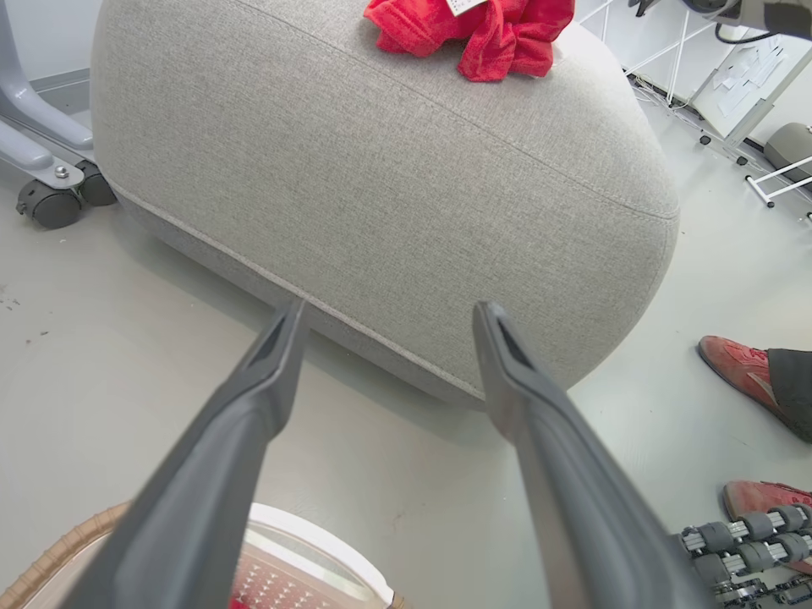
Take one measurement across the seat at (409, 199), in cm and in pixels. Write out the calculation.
Real size ~ 53.0 cm
Opposite edges: (99, 164), (678, 231)
Apparent size = sqrt((678 - 99)**2 + (231 - 164)**2) = 583 px
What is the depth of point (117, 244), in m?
0.510
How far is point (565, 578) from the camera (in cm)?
6.0
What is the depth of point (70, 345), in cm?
41.0
